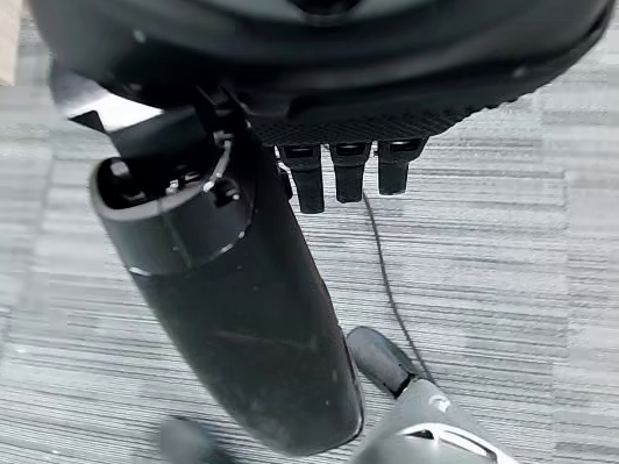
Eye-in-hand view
depth at the spot at (x=447, y=105): 6.6 cm
the spot at (x=70, y=305) range from camera: 65.5 cm
camera depth of the spot at (x=467, y=321): 56.6 cm
